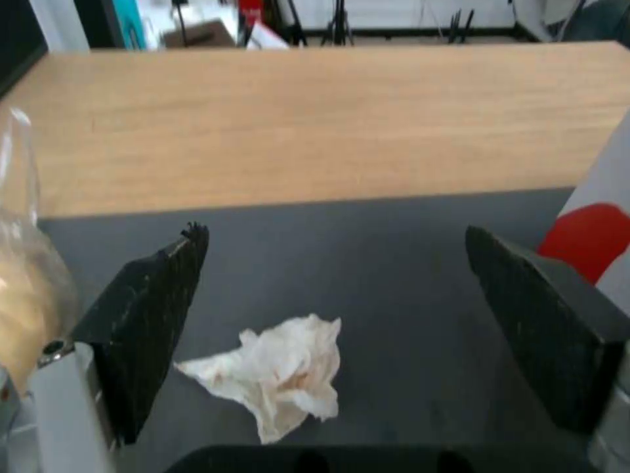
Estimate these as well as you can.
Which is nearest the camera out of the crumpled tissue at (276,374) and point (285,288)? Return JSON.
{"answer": "crumpled tissue at (276,374)"}
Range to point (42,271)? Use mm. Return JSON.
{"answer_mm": 175}
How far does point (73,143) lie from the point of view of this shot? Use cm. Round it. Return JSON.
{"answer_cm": 29}
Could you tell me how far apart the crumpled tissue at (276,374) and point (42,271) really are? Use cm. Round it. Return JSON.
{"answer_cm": 14}
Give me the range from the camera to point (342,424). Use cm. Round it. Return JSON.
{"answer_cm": 16}
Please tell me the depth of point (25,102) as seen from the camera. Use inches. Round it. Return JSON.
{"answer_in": 13}
